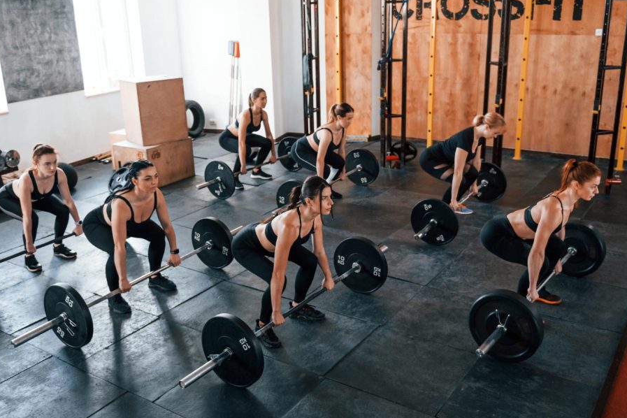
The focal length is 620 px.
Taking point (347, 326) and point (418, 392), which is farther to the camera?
point (347, 326)

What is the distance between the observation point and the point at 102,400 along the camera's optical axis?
3076 millimetres

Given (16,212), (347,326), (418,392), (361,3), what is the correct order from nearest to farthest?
(418,392), (347,326), (16,212), (361,3)

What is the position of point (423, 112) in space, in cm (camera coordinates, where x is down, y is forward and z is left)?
(-121, 784, -138)

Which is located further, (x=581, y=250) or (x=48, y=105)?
(x=48, y=105)

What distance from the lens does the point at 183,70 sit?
8832 mm

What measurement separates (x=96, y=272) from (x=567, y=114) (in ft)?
17.2

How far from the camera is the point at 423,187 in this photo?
249 inches

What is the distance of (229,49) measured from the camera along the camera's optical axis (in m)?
8.21

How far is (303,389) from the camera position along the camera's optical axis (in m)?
3.11

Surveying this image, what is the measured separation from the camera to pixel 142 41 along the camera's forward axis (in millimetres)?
8061

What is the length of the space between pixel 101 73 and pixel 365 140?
11.4 ft

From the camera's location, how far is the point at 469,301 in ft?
13.0

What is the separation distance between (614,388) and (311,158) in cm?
337

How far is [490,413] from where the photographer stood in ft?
9.50

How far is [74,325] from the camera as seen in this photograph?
11.2ft

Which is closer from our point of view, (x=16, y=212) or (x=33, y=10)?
(x=16, y=212)

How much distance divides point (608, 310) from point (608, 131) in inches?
99.7

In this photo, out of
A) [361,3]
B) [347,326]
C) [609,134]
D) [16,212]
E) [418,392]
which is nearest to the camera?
[418,392]

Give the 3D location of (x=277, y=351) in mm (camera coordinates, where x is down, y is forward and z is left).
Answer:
(784, 3452, 197)

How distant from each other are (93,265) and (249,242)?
190 cm

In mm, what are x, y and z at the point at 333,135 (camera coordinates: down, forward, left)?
(-649, 5491, -178)

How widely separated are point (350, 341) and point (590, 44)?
4.80 meters
